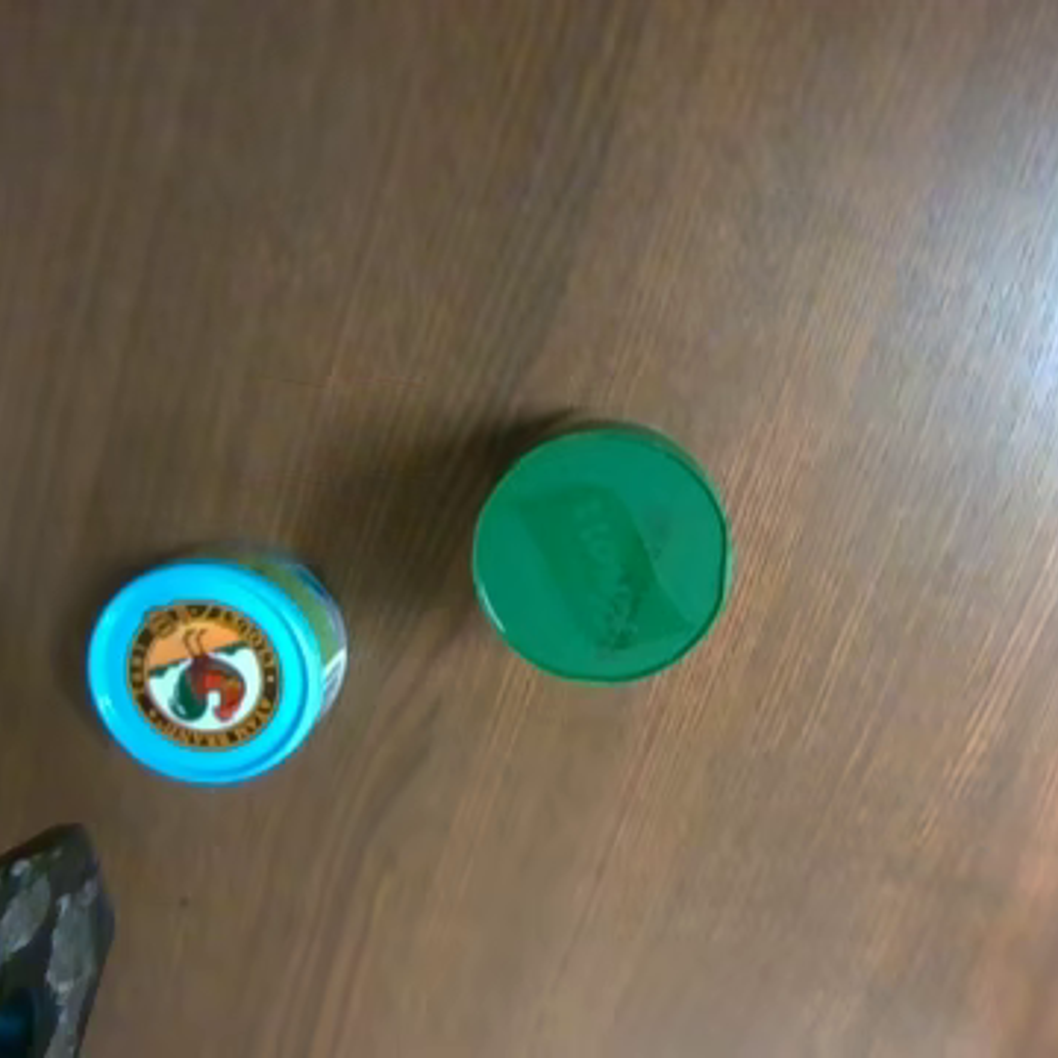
[INFO] the green-lidded jar seen at (x=603, y=542) width across: 2.5 inches
[INFO] depth reading for the green-lidded jar seen at (x=603, y=542): 9.4 inches
